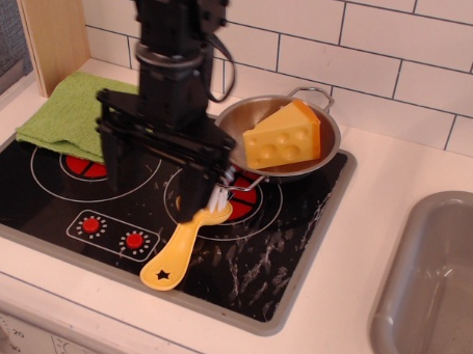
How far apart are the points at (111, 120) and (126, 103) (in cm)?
1.7
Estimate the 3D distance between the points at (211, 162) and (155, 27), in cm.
8.7
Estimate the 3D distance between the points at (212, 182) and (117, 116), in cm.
7.7
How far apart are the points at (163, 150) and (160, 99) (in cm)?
4.0
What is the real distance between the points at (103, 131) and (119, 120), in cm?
1.2
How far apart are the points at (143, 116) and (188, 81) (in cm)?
3.7
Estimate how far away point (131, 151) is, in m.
0.44
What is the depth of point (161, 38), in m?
0.36
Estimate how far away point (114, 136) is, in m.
0.41
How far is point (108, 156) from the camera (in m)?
0.42
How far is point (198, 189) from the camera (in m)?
0.40
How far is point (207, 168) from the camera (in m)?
0.39
